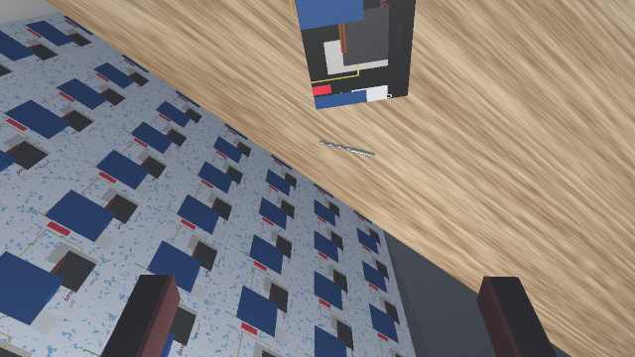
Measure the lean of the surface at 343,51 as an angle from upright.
58°

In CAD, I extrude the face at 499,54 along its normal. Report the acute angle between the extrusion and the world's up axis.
0°

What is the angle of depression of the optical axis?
63°

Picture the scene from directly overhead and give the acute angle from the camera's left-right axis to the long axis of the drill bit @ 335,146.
15°

